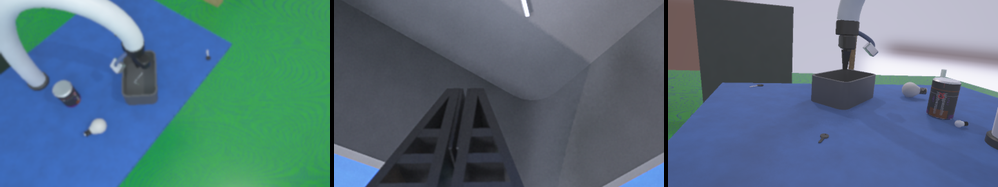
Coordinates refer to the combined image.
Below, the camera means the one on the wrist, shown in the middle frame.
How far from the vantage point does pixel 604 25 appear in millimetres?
181

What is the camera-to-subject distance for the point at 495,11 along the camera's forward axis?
0.178m

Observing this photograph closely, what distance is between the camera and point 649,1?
6.64 inches

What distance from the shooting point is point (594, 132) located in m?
0.170

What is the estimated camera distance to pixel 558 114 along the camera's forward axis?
206mm

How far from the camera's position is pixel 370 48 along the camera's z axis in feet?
0.561
